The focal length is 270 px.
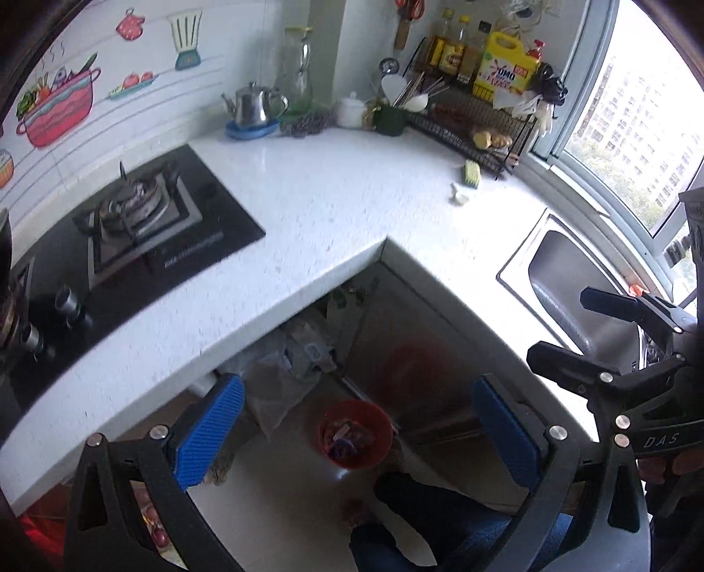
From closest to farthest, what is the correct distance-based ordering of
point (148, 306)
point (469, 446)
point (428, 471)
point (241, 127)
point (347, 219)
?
point (148, 306), point (347, 219), point (241, 127), point (469, 446), point (428, 471)

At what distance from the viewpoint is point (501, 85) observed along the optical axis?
433 millimetres

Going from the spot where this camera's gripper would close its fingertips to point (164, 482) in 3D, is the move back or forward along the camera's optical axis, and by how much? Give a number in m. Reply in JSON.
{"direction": "back", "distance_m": 0.087}

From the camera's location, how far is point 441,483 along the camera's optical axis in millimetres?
821

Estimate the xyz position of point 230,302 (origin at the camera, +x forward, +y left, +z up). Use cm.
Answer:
(27.7, 13.9, -0.8)

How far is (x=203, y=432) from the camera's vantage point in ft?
0.233

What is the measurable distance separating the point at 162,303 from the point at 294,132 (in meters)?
0.459

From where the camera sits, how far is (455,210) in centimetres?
43.9

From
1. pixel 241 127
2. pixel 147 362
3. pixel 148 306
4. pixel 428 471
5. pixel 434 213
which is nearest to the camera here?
pixel 147 362

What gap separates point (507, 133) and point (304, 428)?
1197 mm

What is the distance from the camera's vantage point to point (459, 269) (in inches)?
13.99

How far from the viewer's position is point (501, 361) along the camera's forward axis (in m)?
0.314

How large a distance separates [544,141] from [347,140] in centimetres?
57.9

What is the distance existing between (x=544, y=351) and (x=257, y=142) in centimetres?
61.1

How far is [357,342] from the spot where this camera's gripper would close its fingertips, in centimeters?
56.8

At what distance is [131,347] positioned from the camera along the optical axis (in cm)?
22.2

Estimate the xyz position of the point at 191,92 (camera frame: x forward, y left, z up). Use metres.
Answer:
(0.405, 0.385, 0.478)

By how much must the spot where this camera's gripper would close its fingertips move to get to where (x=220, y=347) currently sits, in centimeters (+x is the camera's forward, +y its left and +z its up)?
(12.8, 14.4, -2.1)

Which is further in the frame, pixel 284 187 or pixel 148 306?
pixel 284 187

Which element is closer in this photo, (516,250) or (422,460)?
(516,250)

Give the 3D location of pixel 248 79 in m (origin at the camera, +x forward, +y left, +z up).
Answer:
(0.483, 0.274, 0.553)

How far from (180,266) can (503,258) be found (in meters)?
0.474

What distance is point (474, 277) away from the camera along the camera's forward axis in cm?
35.2

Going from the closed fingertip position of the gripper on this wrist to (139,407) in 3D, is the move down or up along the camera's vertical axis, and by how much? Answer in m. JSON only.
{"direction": "down", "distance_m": 0.088}

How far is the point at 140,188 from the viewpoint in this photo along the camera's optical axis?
1.015 feet

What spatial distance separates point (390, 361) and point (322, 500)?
2.139 feet

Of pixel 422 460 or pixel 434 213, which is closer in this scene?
pixel 434 213
